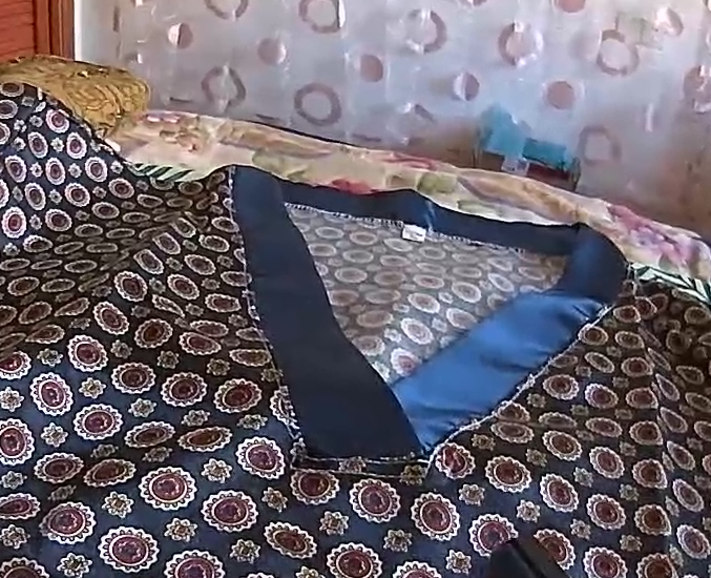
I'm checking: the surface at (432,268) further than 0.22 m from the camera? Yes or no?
Yes
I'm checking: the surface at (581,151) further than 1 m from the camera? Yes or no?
Yes
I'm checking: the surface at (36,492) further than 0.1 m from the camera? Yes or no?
Yes
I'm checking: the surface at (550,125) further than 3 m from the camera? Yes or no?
No
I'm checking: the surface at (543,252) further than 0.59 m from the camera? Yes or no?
No
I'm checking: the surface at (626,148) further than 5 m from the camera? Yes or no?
No
